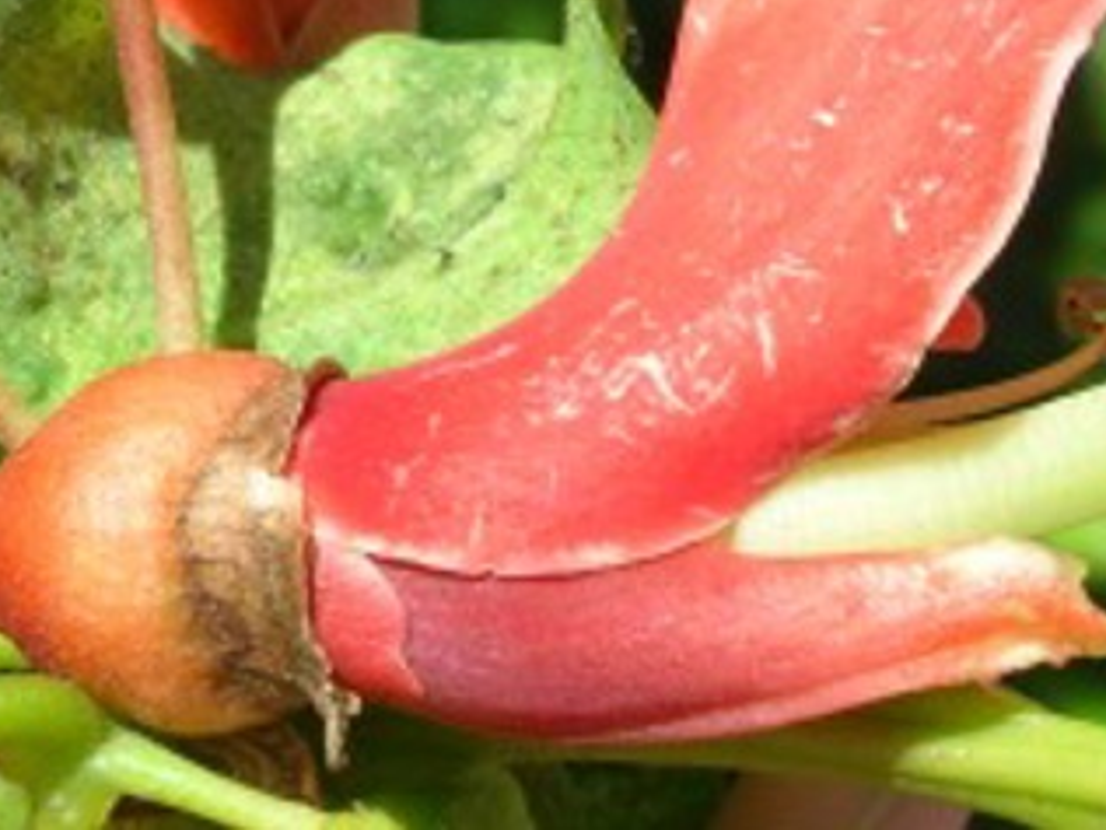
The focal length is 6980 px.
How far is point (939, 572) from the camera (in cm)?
21.0
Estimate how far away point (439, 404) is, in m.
0.218
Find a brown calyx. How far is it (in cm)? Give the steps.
Pixel: (162, 548)
Edge pixels: (110, 372), (215, 733)
Size in the image = sqrt((215 - 110)^2 + (733 - 372)^2) = 376 px
Actual size: about 1.2 cm
Depth = focal length * actual size / size in the image = 6980 * 1.2 / 376 = 22.3 cm
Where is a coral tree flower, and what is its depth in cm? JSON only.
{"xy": [712, 274], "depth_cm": 21.5}
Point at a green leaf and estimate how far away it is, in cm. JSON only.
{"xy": [267, 162], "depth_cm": 24.6}
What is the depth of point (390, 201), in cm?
24.5
